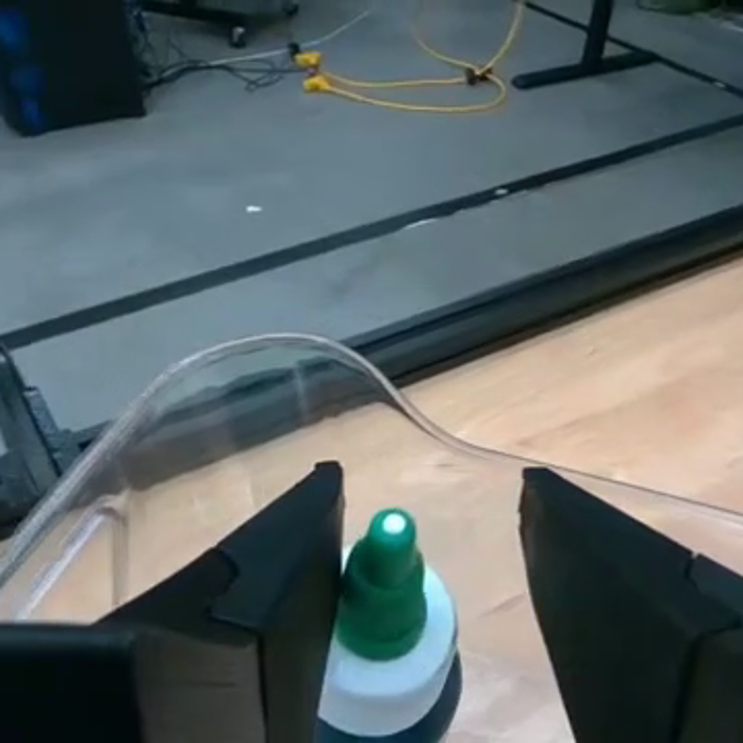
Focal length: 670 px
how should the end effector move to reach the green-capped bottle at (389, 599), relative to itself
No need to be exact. left by 7mm, down by 9mm, back by 15mm
